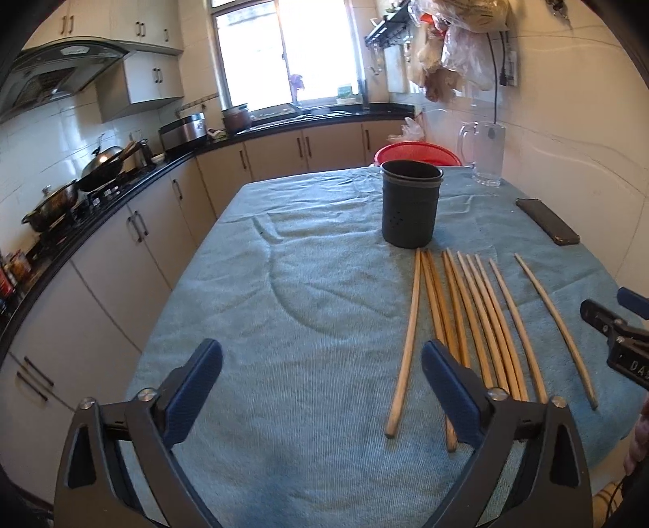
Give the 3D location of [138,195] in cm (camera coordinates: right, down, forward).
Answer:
(-83.2, -33.9, 86.2)

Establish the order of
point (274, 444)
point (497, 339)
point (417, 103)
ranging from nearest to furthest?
point (274, 444) < point (497, 339) < point (417, 103)

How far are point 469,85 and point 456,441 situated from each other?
1060 mm

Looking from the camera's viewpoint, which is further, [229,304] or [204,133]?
[204,133]

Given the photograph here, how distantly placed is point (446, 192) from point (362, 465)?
0.490 metres

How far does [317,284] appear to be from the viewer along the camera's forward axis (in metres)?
0.287

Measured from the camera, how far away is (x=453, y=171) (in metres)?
0.556

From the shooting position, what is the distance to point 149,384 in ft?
0.628

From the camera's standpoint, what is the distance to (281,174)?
150.7 cm

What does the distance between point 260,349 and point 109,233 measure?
3.011 ft

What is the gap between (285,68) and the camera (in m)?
1.526

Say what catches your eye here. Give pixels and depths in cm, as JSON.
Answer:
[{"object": "dark holder", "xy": [411, 209], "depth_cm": 28.4}, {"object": "chopsticks", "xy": [472, 317], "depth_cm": 21.2}, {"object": "blue cloth", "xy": [284, 325], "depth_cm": 24.5}]

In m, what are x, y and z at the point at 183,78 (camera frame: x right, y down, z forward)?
(-1.172, -1.608, 1.378)

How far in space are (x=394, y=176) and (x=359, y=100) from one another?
185.2cm

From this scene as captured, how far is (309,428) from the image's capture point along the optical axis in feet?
0.523

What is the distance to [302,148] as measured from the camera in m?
1.397

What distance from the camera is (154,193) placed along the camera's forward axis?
979 millimetres

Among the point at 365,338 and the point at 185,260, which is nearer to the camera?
the point at 365,338
